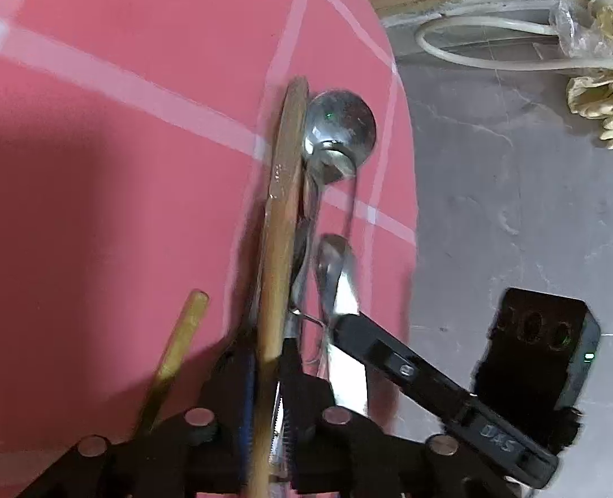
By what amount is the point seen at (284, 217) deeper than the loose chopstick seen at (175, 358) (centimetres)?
2.3
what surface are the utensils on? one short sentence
They're on a pink surface with paler crossing stripes.
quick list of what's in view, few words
metal spoons, wooden sticks, pink cloth, white cable, black gripper
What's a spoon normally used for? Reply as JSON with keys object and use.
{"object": "spoon", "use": "scooping, stirring or eating food"}
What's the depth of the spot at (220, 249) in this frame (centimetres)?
10.7
